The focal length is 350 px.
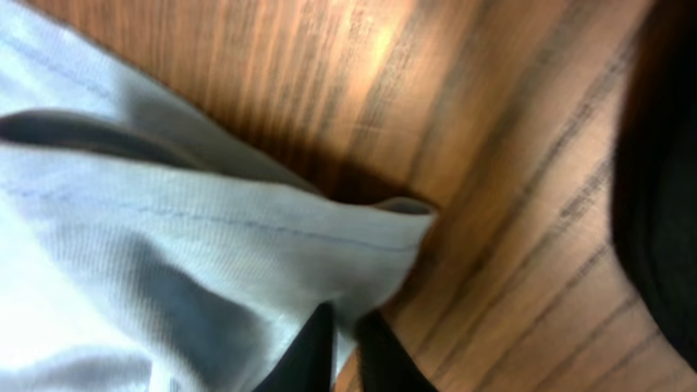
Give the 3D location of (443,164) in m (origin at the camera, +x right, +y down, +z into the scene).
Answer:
(0.020, -0.006, 0.071)

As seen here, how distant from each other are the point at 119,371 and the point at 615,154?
0.566ft

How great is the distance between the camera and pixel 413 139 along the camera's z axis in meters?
0.071

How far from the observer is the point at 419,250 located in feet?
0.270

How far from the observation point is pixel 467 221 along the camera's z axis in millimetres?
76

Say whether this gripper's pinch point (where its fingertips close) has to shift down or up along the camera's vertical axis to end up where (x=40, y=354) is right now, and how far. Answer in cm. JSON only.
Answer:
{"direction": "down", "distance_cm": 3.1}

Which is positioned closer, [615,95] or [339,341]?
[615,95]

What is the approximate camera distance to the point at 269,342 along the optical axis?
0.104 metres

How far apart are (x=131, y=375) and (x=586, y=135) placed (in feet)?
0.541

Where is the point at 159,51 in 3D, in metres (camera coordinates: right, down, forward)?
(-0.040, -0.031, 0.076)

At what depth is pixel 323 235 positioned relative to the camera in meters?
0.081

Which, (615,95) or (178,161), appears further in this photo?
(178,161)

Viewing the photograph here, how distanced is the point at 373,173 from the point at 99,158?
6.0 centimetres

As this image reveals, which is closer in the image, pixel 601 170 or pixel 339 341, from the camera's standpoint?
pixel 601 170

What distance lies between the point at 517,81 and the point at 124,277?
0.325ft

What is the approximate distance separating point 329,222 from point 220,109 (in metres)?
0.035

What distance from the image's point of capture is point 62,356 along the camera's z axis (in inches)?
5.63

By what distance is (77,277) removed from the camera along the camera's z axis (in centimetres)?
8.9

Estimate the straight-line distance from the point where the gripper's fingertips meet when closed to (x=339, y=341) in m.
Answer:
0.007

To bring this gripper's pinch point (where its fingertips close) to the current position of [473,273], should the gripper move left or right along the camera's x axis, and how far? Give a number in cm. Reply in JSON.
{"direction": "right", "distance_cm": 3.0}

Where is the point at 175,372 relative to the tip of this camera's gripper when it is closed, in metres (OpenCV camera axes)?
(-0.051, 0.019, 0.012)

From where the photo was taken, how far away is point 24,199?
0.081 m

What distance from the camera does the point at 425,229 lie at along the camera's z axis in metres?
0.078

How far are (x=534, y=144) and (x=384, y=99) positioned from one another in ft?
0.095

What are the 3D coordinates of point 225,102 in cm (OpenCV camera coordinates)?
(-2.6, -2.0, 7.8)
